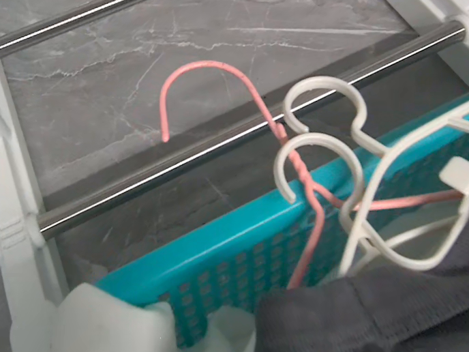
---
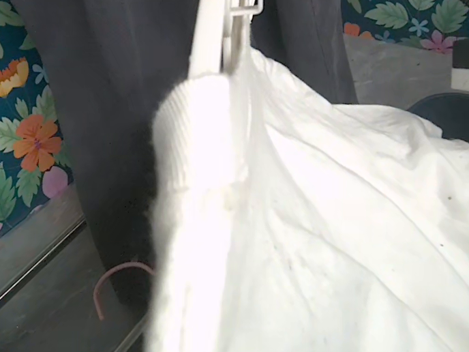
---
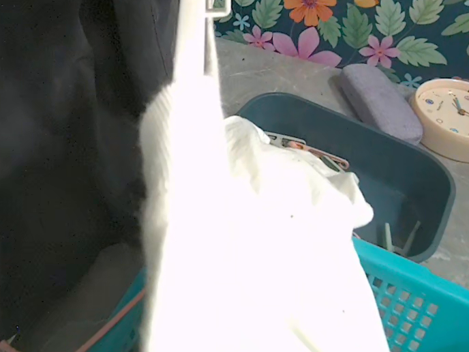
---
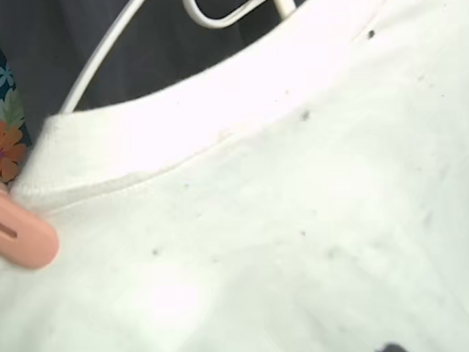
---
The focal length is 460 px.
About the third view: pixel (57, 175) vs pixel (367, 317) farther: pixel (57, 175)
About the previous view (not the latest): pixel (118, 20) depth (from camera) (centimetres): 38
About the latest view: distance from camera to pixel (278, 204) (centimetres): 18
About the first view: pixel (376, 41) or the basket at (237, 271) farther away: pixel (376, 41)
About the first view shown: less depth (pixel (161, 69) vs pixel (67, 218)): pixel (67, 218)
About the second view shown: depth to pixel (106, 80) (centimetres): 43
